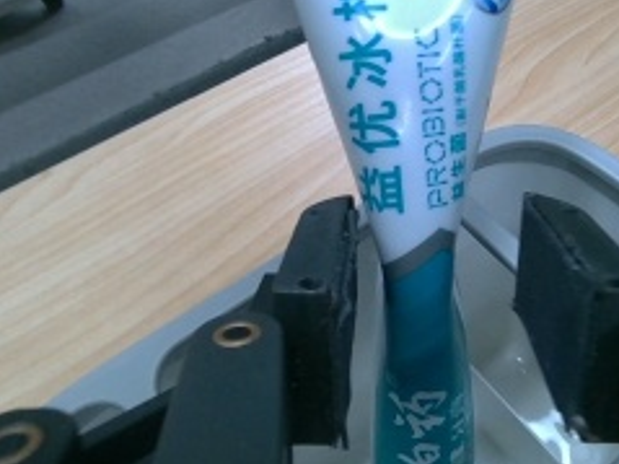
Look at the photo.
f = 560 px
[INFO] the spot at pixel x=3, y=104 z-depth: 138.3 cm
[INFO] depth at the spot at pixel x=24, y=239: 29.8 cm
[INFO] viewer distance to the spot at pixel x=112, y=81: 137.9 cm
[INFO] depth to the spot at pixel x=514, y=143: 13.2 cm
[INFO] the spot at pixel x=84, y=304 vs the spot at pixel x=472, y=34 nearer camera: the spot at pixel x=472, y=34
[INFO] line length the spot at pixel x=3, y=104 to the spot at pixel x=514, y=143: 148.4 cm
